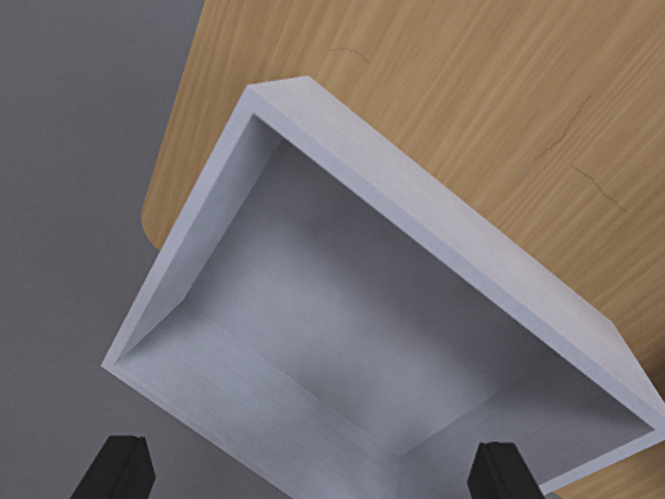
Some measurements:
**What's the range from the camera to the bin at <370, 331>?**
173mm

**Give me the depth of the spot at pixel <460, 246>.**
105mm

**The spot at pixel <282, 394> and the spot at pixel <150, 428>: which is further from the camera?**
the spot at pixel <150, 428>

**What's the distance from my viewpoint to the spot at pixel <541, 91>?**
127mm

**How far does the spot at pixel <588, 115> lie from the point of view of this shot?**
127mm

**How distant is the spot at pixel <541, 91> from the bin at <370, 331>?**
105mm

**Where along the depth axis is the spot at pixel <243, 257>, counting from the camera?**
172mm

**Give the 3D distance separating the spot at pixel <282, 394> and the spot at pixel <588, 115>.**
157mm

